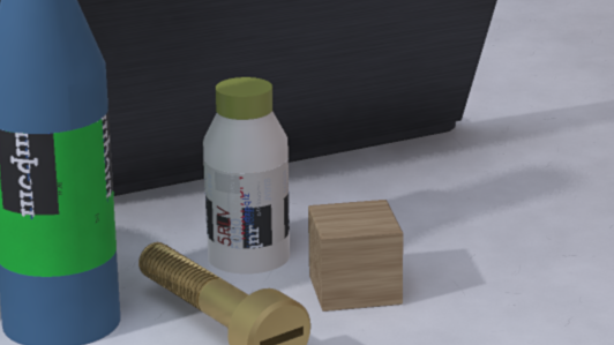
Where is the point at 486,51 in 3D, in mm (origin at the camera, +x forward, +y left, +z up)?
(1339, -130, 88)

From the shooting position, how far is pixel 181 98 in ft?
3.509

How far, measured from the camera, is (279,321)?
0.890 metres

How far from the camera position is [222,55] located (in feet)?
3.471

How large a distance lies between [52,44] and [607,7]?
660 mm

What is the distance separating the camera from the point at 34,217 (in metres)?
0.902

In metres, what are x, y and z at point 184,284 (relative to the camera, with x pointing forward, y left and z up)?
(0.942, 0.062, -0.057)

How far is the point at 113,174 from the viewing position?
1092 mm

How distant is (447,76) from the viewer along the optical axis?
115.3 cm

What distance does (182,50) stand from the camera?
1.042 metres

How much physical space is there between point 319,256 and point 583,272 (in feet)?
0.490

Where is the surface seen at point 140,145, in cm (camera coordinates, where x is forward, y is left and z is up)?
(108.4, 9.7, 1.5)

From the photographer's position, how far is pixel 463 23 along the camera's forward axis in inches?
44.23

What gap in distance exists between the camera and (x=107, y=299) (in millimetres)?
936
